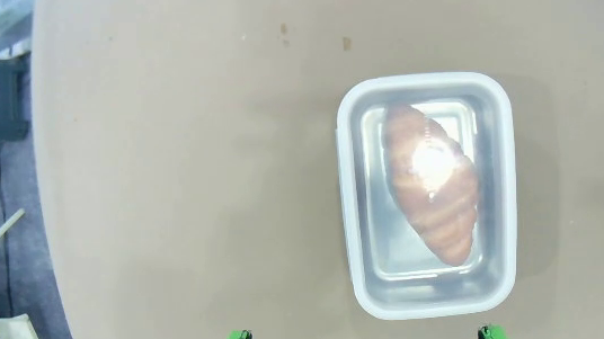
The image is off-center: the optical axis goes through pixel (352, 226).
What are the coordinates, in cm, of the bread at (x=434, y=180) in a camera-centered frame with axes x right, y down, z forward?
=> [6.4, -3.6, 31.5]
